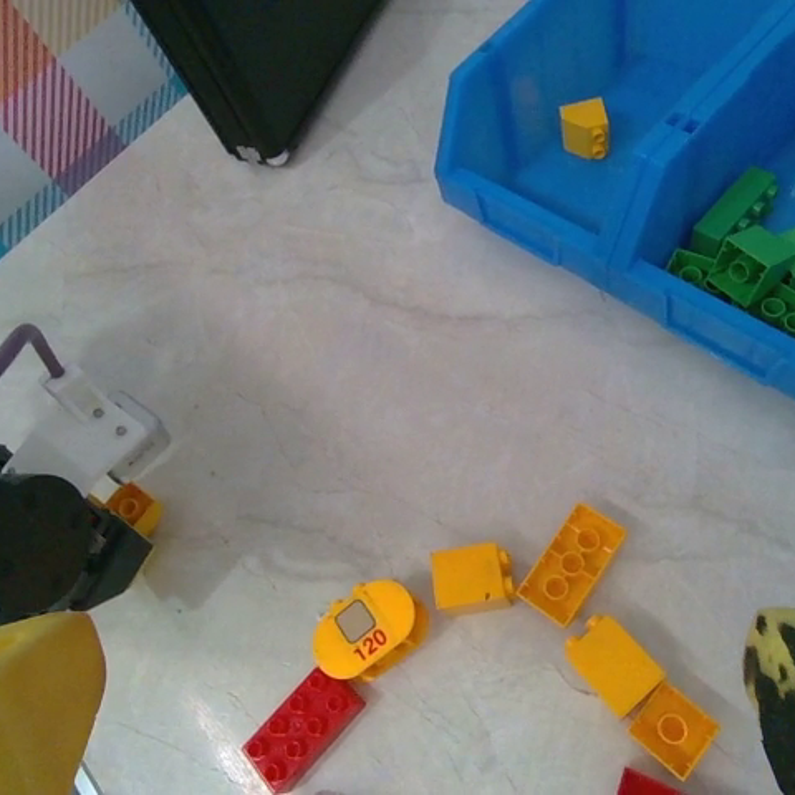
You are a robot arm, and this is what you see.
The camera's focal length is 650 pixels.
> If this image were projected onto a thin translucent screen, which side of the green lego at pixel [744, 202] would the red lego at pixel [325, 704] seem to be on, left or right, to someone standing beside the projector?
left
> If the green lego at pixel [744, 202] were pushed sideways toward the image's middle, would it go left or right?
left
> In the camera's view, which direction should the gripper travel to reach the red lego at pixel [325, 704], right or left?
left
